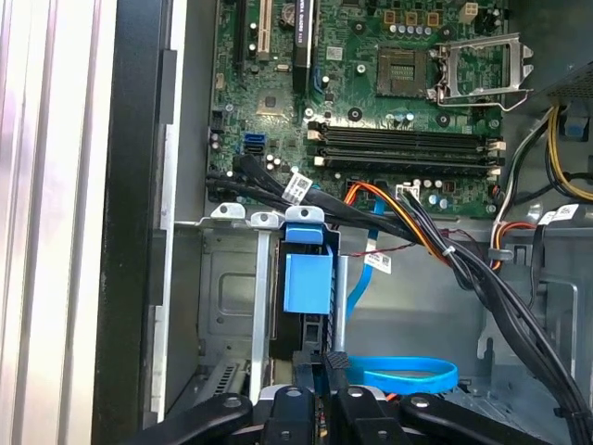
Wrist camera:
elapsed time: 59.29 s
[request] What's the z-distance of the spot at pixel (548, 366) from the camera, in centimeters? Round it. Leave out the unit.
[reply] 20
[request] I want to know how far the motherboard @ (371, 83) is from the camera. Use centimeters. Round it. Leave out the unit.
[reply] 31
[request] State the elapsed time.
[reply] The elapsed time is 59.29 s.
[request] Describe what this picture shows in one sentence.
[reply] The picture looks into an open computer case with a green motherboard at the top, bundles of cables, blue plastic parts in the middle, and a black gripper at the bottom edge.
